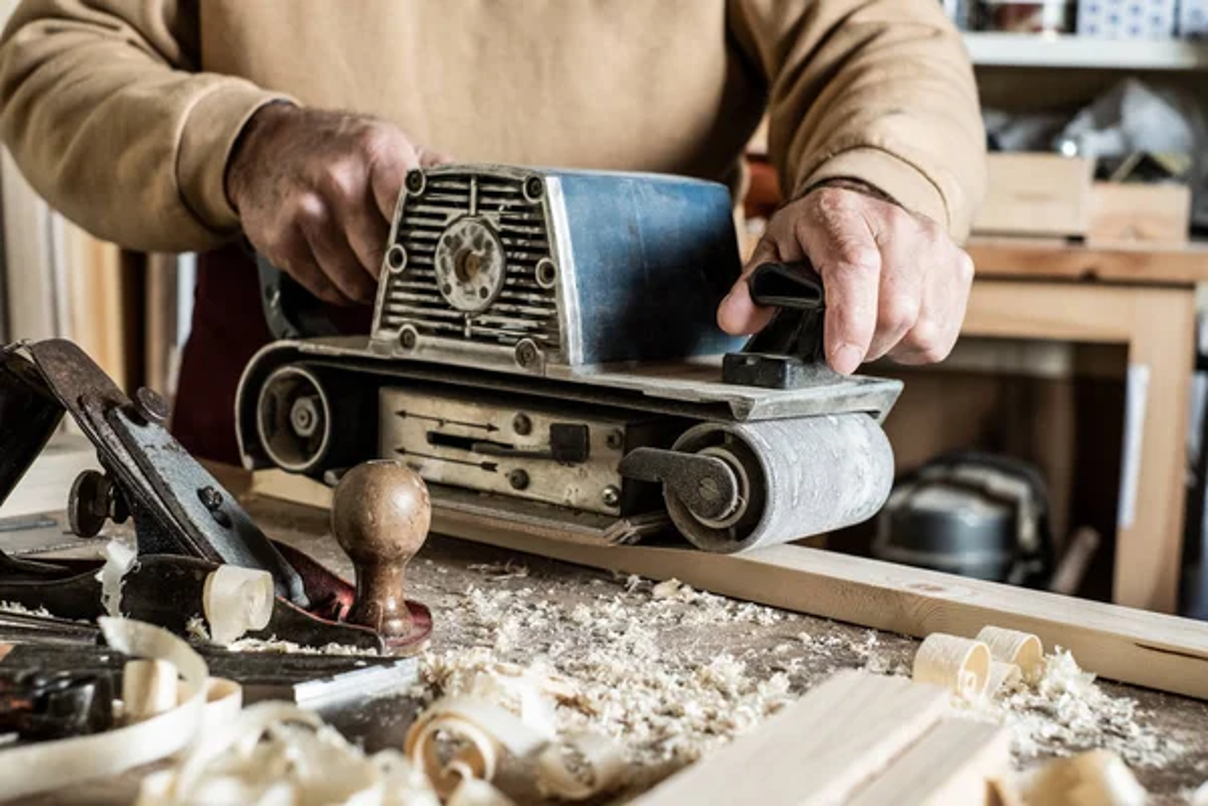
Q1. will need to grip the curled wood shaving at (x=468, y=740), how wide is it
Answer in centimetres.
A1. My estimate is 3.2 centimetres.

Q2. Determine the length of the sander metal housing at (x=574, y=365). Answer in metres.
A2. Somewhere around 0.337 metres.

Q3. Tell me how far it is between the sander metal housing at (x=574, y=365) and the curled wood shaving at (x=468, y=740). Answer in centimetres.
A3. About 29.6 centimetres apart.

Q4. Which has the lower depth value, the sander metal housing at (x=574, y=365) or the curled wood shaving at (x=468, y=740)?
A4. the curled wood shaving

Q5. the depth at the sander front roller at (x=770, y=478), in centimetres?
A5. Looks like 106.9 centimetres.

